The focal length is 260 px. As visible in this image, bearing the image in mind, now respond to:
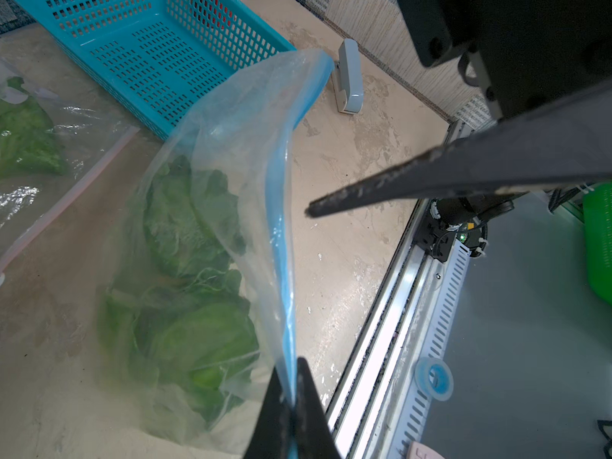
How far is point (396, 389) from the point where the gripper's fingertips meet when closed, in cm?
35.7

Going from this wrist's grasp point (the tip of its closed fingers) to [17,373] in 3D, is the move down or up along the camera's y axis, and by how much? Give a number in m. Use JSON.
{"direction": "down", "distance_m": 0.091}

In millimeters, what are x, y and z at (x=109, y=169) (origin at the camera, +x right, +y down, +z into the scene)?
(-279, -80, 348)

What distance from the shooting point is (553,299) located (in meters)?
0.55

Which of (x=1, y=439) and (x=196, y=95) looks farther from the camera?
(x=196, y=95)

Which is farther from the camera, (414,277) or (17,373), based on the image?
(414,277)

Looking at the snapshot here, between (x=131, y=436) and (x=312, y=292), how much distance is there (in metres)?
0.26

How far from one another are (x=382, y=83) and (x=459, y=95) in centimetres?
19.0

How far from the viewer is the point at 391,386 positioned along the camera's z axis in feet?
1.25

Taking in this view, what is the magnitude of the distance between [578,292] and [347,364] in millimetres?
563

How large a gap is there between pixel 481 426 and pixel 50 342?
0.58m

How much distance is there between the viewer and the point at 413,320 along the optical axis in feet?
1.40

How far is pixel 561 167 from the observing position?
0.212 feet

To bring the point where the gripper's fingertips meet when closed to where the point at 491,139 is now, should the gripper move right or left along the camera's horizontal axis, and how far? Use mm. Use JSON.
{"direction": "right", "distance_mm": 52}

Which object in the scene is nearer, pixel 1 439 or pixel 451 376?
pixel 1 439

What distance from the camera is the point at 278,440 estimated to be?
0.06 metres

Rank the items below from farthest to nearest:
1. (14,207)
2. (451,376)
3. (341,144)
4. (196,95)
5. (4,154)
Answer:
1. (341,144)
2. (196,95)
3. (451,376)
4. (14,207)
5. (4,154)

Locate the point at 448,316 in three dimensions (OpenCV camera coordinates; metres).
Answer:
(0.239, 0.136, 0.452)

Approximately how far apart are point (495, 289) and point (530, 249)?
15.9cm

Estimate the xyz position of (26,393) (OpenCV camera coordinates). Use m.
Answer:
(-0.284, 0.156, 0.248)

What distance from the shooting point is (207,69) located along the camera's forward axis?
18.30 inches

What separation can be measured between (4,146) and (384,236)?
51.7cm

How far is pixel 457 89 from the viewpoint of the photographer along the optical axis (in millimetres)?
632

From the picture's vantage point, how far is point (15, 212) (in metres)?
0.29

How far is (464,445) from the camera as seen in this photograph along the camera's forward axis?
387 mm

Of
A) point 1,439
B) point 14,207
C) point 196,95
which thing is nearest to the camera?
point 1,439

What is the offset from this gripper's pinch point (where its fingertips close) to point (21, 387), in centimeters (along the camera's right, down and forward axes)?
(-28.4, 10.3, 15.2)
